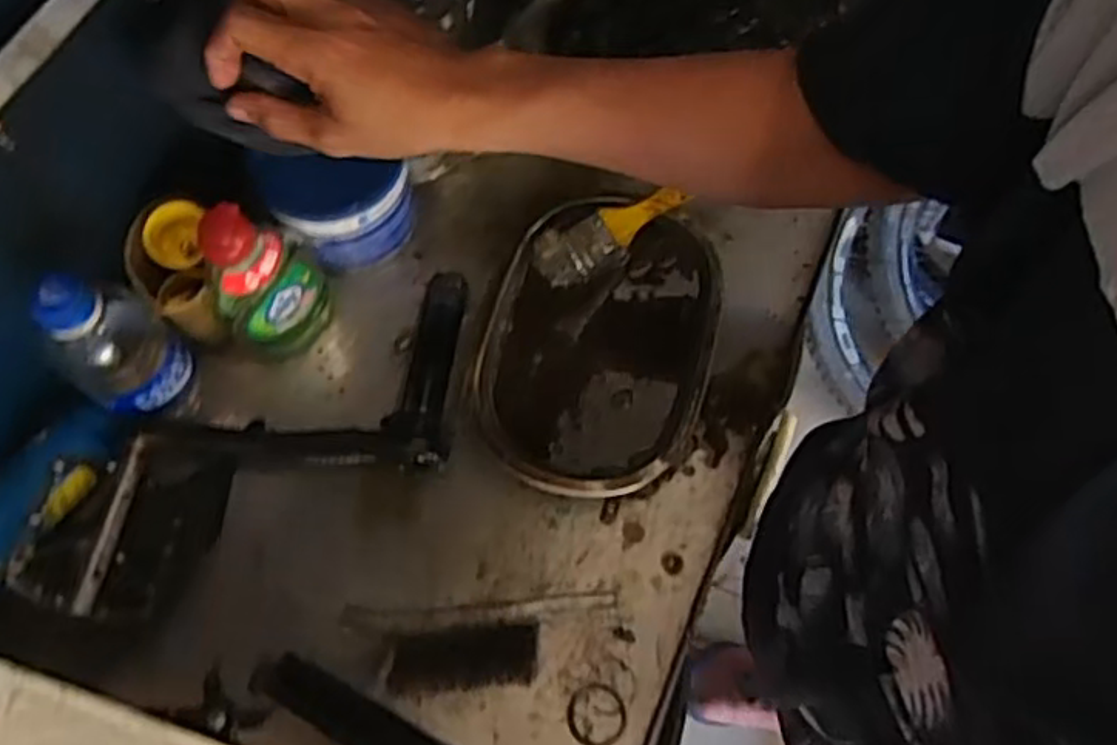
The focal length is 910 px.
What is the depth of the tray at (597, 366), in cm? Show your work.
Edges: (597, 197), (595, 501)
Actual size: about 21.1 cm
Size in pixels = sqrt((597 - 595)^2 + (501 - 197)^2) = 304 px
Distance = focal length * actual size / size in pixels = 910 * 21.1 / 304 = 63.2 cm
